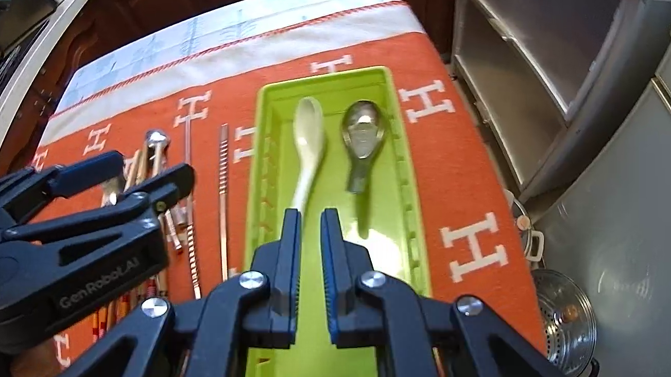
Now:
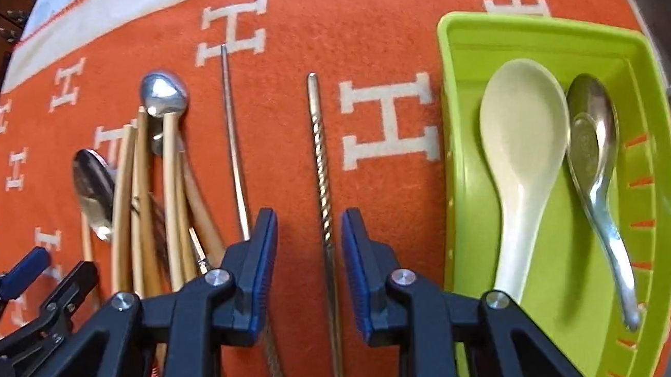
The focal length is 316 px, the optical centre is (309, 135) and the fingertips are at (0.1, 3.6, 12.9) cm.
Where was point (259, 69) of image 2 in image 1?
[203, 126]
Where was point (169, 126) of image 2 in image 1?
[158, 152]
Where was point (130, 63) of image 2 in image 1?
[138, 126]
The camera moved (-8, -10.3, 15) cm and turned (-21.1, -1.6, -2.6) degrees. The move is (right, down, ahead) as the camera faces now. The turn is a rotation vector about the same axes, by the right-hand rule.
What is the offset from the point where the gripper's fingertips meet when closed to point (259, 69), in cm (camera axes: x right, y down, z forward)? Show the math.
In image 1: (203, 126)
Lens distortion: small
With the camera's turn undone = (203, 126) rotated by (21.1, 1.6, 2.6) degrees = (207, -2)
Disparity in y = -2 − 69 = -71 px
Pixels from centre = -2 − 135 = -137 px
Depth = (focal length × move down − pixels from centre × move ahead) / disparity = (316 × (-10.3) − (-137) × 15) / (-71) = (-3254.8 − (-2055)) / (-71) = -1199.8 / (-71) = 16.9 cm
Right of the camera = (x − centre x) × depth / focal length = (259 − 309) × 16.9 / 316 = -2.7 cm
Down from the camera = (y − centre y) × depth / focal length = (69 − 135) × 16.9 / 316 = -3.5 cm
From the fingertips = (right, down, depth) − fingertips = (-2.7, -3.5, 16.9) − (0.1, 3.6, 12.9) = (-2.8, -7.1, 4.0) cm
Would closing now pinch that exact spot? no
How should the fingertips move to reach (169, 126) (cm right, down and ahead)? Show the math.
In image 1: (158, 152)
Lens distortion: small
With the camera's turn undone = (158, 152) rotated by (21.1, 1.6, 2.6) degrees = (163, 26)
Disparity in y = 26 − 126 = -100 px
Pixels from centre = 26 − 135 = -109 px
Depth = (focal length × move down − pixels from centre × move ahead) / disparity = (316 × (-10.3) − (-109) × 15) / (-100) = (-3254.8 − (-1635)) / (-100) = -1619.8 / (-100) = 16.2 cm
Right of the camera ≈ -7.6 cm
Down from the camera ≈ -0.5 cm
From the fingertips = (right, down, depth) − fingertips = (-7.6, -0.5, 16.2) − (0.1, 3.6, 12.9) = (-7.7, -4.1, 3.3) cm
Would closing now pinch that exact spot? no
